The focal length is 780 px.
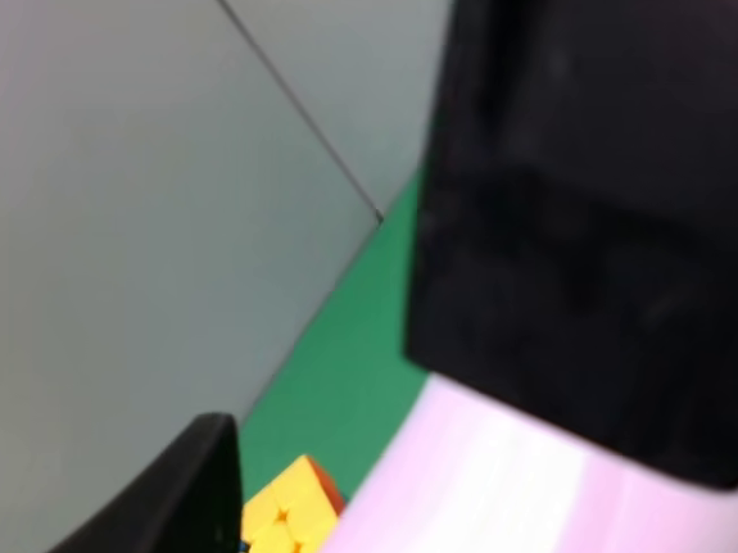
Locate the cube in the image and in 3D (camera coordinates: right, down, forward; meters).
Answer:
[285, 527], at (-0.031, 0.094, 0.294)

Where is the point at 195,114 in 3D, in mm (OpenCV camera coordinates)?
(-85, -79, 384)

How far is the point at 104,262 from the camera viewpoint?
0.375 meters

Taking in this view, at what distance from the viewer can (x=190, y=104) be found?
0.381m

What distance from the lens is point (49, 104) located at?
13.36 inches

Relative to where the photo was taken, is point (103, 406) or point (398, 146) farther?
point (398, 146)

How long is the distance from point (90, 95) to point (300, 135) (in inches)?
4.67

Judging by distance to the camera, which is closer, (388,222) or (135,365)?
(135,365)

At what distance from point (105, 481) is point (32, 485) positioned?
37 mm

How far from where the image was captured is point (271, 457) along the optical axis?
42.1cm

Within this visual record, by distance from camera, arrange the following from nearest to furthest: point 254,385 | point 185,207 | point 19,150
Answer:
point 19,150 → point 185,207 → point 254,385

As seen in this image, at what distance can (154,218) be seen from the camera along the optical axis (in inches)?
15.15

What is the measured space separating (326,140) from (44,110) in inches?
6.23

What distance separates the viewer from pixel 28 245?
35.0cm

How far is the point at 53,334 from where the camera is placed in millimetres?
369

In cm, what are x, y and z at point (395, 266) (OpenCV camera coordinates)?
(1.6, -0.6, 46.7)

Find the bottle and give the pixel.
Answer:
[505, 513]

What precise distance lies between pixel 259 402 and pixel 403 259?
0.119 metres

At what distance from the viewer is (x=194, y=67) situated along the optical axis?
0.378 metres
